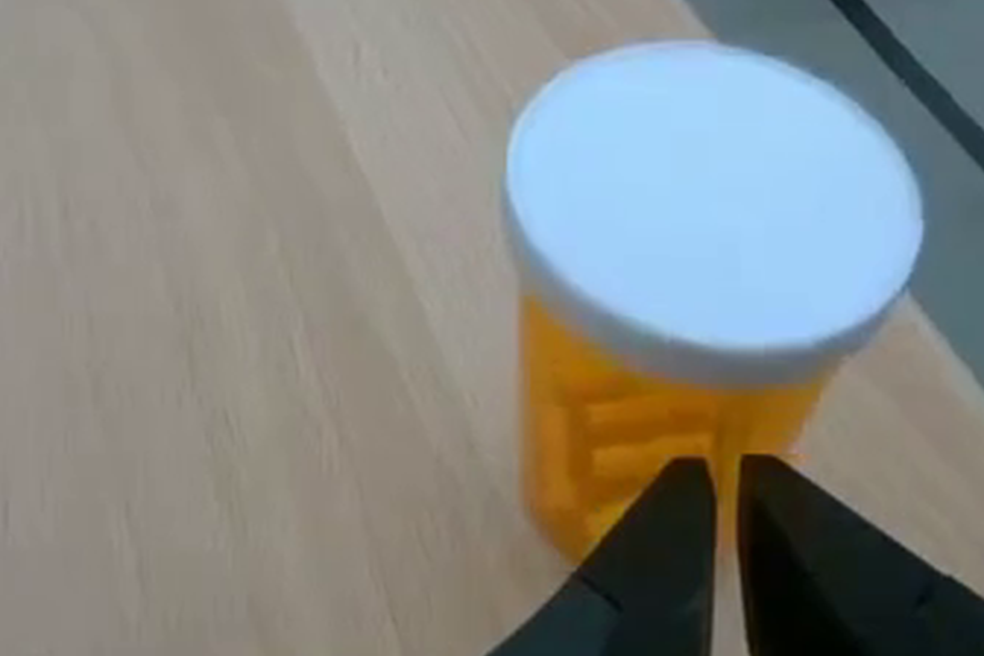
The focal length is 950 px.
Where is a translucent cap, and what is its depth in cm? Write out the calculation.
Pixel: (713, 188)
Edges: (508, 213), (921, 213)
Span in the image = 921 - 508 = 413 px
Real span ~ 4.0 cm
Distance from the camera = focal length * real span / span in the image = 950 * 4.0 / 413 = 9.2 cm
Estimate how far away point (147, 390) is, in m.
0.155
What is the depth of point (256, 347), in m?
0.162
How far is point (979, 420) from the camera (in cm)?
17.2
